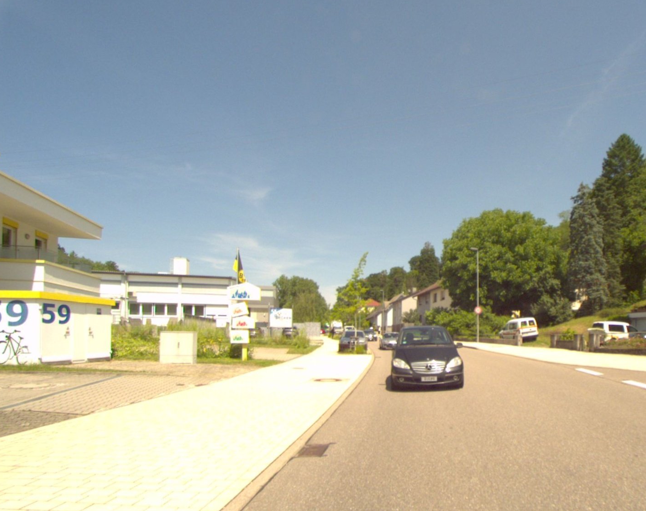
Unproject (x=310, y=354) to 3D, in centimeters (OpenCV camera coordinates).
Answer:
(-48, 564, 2398)

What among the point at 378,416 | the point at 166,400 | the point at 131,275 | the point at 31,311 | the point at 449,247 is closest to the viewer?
the point at 378,416

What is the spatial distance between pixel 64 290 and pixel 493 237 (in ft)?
110

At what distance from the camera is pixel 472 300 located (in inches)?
1596

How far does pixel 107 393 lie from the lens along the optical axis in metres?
10.4

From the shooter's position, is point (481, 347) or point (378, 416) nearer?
point (378, 416)

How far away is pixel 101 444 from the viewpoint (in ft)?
20.4

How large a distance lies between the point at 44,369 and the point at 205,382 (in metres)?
4.57

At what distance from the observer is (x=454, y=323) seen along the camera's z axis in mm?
39124

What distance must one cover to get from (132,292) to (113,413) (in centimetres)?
4388

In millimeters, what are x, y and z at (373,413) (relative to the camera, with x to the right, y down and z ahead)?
(1001, 3026, 7706)

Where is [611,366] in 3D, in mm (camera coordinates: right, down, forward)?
(10094, 3692, 12263)

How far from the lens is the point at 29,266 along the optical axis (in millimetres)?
24061

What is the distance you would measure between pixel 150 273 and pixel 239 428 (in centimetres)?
4593

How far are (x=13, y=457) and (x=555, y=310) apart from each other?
38.6 metres

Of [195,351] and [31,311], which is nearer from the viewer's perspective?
[31,311]

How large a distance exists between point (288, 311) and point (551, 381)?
87.9ft

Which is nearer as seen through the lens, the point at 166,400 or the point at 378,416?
the point at 378,416

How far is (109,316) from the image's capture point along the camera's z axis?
53.7 ft

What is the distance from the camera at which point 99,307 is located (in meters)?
15.9

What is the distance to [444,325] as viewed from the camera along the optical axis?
4087 cm

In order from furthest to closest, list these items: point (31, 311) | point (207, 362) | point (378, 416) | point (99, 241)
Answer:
point (99, 241) → point (207, 362) → point (31, 311) → point (378, 416)

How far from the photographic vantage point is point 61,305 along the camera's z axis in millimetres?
14471
